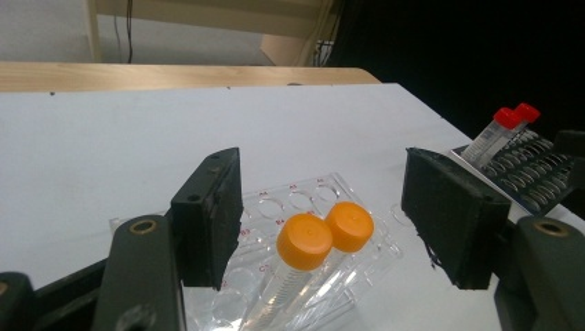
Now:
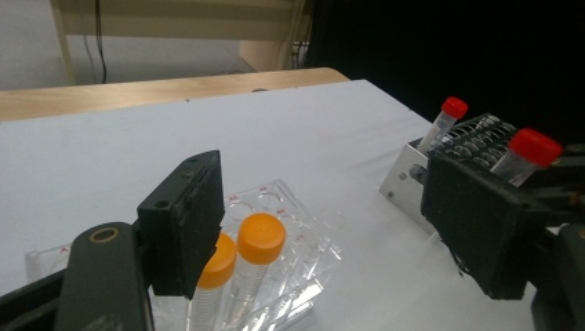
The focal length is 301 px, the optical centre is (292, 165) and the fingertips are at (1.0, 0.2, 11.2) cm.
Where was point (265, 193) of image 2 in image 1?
[322, 185]
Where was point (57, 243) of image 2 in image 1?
[112, 215]
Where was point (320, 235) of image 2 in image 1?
[378, 231]
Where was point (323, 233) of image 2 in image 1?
[381, 229]
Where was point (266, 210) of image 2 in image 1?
[325, 201]
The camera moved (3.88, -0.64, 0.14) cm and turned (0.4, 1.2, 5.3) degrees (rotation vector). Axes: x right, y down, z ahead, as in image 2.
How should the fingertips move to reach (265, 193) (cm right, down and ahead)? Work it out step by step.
Match in image 1: (322, 185)
Lens distortion: small
Corrected for the turn = (322, 185) rotated by (-0.4, -1.2, -5.3) degrees = (317, 185)
Disparity in x = 317 - 265 = 52 px
Pixels from centre = 317 - 292 = 25 px
Depth = (focal length · move right - pixels from centre · move ahead) / disparity = (301 · 3.88 - 25 · 0.14) / 52 = (1167.88 - 3.5) / 52 = 1164.38 / 52 = 22.4 cm
Right of the camera = (x - centre x) · depth / focal length = (265 - 292) · 22.4 / 301 = -2.0 cm
Down from the camera = (y - centre y) · depth / focal length = (193 - 165) · 22.4 / 301 = 2.1 cm
From the fingertips = (right, down, depth) - fingertips = (-2.0, 2.1, 22.4) - (1.0, 0.2, 11.2) = (-3.0, 1.9, 11.2) cm
Is that point where the fingertips would close? no
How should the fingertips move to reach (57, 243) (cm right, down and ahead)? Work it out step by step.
Match in image 1: (112, 215)
Lens distortion: small
Corrected for the turn = (112, 215) rotated by (-0.4, -1.2, -5.3) degrees = (109, 235)
Disparity in x = 109 - 57 = 52 px
Pixels from centre = 109 - 292 = -183 px
Depth = (focal length · move right - pixels from centre · move ahead) / disparity = (301 · 3.88 - (-183) · 0.14) / 52 = (1167.88 - (-25.62)) / 52 = 1193.5 / 52 = 23.0 cm
Right of the camera ≈ -18.2 cm
Down from the camera ≈ 6.1 cm
From the fingertips = (right, down, depth) - fingertips = (-18.2, 6.1, 23.0) - (1.0, 0.2, 11.2) = (-19.2, 5.9, 11.8) cm
Is that point where the fingertips would close? no
